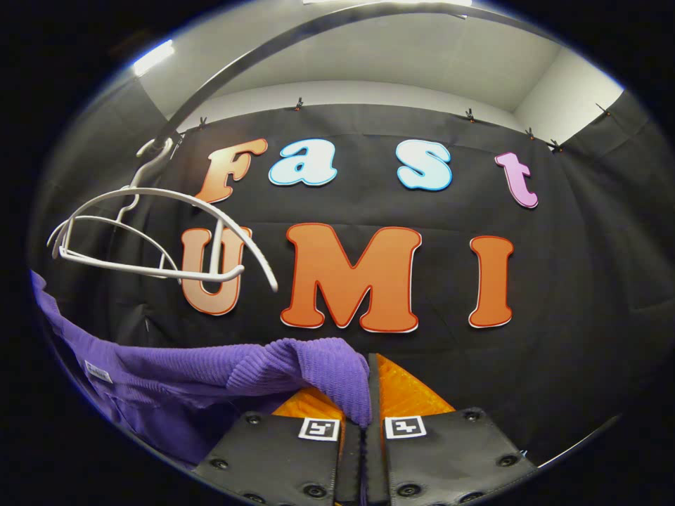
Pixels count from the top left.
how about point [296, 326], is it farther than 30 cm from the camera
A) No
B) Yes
B

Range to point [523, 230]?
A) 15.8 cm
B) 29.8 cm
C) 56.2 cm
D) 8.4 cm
C

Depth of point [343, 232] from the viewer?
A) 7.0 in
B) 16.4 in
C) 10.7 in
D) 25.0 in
D

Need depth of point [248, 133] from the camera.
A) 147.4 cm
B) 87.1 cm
B

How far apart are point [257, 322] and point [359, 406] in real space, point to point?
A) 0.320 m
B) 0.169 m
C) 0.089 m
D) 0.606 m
D

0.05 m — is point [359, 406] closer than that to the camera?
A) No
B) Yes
A

